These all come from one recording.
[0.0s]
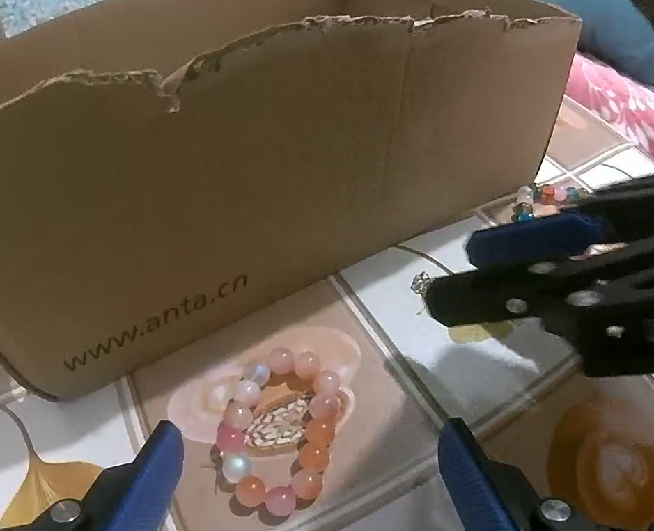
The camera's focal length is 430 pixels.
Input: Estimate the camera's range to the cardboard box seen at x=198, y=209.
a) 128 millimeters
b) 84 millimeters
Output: a)
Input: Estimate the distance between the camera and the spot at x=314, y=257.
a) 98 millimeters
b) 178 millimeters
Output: b)
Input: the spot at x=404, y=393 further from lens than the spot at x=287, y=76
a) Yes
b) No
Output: a)
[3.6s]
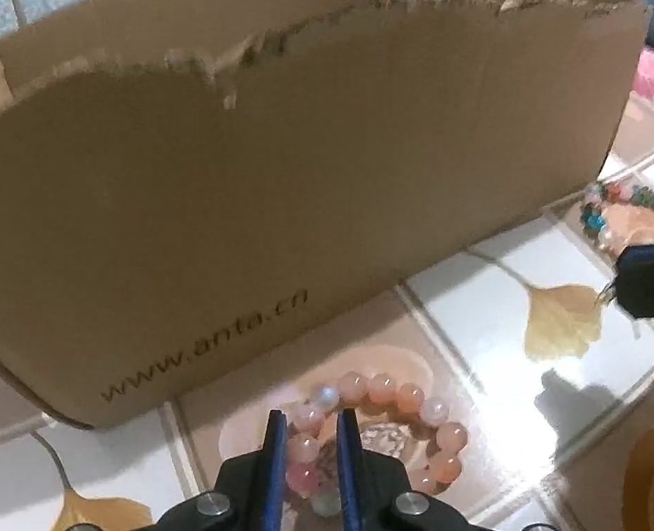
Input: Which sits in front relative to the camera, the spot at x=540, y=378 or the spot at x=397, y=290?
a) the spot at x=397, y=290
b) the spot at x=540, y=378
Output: b)
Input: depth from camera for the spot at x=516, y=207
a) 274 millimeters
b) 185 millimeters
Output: b)
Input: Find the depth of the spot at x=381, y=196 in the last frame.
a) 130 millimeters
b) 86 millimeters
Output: a)
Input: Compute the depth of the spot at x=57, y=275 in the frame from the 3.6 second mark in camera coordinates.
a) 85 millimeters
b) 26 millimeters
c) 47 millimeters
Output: a)
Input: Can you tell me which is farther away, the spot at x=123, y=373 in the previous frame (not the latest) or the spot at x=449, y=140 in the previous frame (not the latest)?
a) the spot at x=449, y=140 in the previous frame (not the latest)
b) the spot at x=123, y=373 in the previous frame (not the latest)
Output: a)
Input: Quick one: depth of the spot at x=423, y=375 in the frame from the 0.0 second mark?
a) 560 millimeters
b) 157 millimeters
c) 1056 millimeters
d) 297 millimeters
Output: b)
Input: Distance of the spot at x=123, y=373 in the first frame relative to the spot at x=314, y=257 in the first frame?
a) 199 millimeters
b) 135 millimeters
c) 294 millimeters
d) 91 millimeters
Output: d)
